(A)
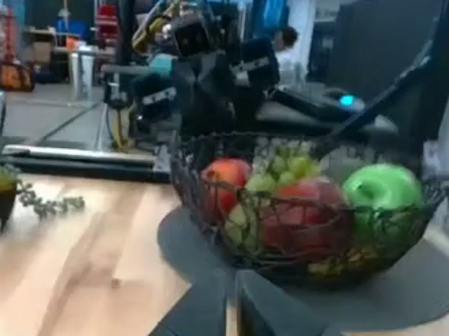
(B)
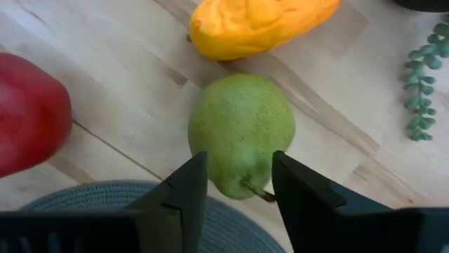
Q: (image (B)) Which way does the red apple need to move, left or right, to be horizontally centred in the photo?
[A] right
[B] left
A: [A]
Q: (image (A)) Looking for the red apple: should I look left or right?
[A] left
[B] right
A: [B]
